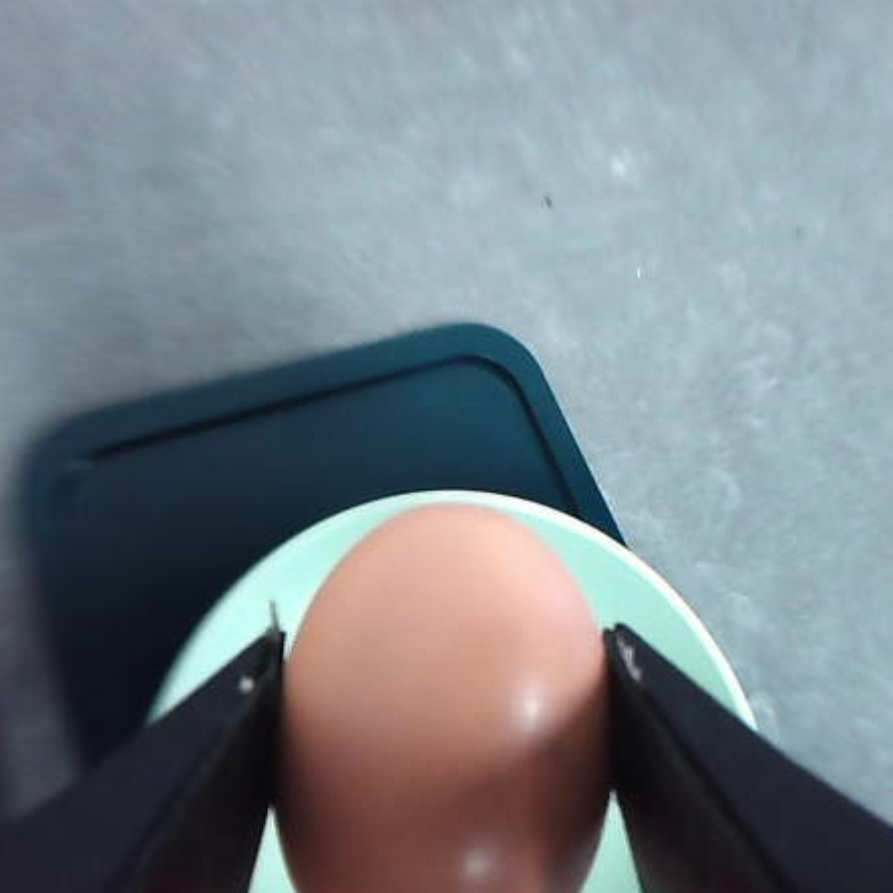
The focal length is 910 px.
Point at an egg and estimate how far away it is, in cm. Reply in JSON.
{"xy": [447, 731], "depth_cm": 9.8}
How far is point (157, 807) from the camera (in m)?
0.084
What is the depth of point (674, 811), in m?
0.097
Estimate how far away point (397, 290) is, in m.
0.320
